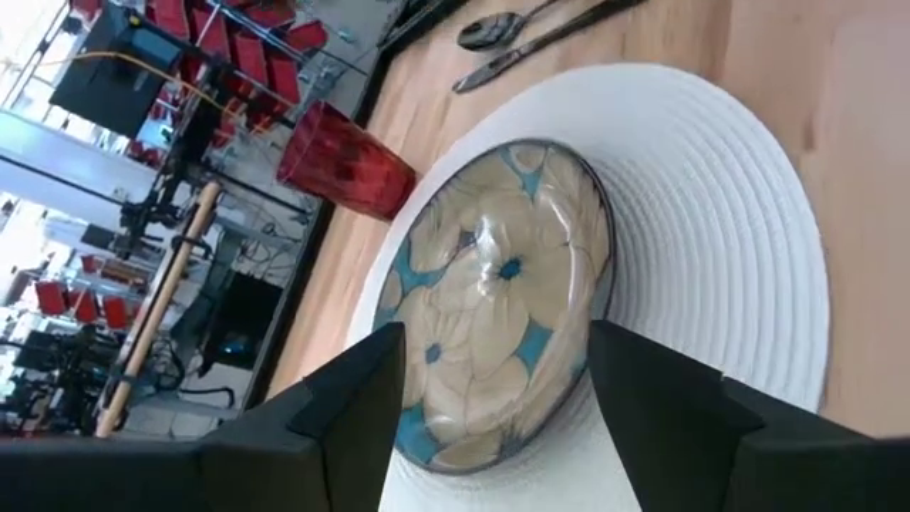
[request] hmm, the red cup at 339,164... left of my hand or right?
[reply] left
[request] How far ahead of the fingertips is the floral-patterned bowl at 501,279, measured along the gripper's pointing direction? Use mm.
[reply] 187 millimetres
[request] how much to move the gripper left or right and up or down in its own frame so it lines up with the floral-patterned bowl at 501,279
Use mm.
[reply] right 17 millimetres, down 61 millimetres
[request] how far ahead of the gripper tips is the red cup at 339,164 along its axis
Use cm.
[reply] 33.3 centimetres
